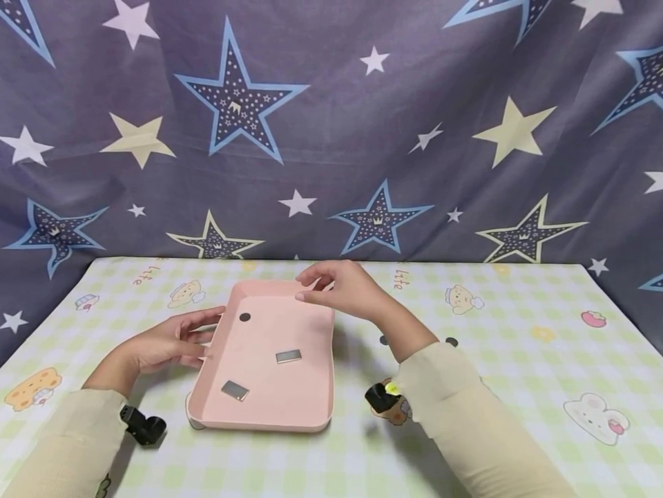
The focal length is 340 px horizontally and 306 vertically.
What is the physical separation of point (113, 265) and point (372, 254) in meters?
0.550

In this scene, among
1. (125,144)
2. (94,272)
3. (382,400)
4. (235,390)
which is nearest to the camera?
(382,400)

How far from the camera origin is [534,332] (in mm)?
565

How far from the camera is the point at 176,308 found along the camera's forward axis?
60.3 centimetres

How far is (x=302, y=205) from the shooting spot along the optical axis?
0.577m

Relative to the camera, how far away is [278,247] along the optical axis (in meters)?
0.674

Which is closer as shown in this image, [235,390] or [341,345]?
[235,390]

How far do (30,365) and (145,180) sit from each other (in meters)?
0.372

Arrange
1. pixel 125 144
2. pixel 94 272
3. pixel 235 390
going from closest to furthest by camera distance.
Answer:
pixel 235 390, pixel 125 144, pixel 94 272

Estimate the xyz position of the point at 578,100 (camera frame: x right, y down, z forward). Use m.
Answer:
(0.336, -0.224, 0.472)

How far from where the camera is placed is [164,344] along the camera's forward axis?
427 millimetres

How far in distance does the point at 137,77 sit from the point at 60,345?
47.9 centimetres

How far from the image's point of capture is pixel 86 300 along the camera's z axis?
0.615 metres

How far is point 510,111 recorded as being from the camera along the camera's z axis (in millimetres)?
523

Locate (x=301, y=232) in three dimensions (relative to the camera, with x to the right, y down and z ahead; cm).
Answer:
(-5.7, -3.5, 63.7)

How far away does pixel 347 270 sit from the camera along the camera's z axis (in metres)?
0.418

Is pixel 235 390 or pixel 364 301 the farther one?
pixel 235 390

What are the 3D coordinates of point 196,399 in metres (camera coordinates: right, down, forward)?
(-0.189, 0.234, 0.462)

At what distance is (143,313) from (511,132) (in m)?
0.705

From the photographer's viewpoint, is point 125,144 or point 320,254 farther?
point 320,254

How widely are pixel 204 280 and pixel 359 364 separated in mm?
353

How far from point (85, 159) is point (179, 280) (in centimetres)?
28.2

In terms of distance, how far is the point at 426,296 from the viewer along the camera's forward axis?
2.064 feet
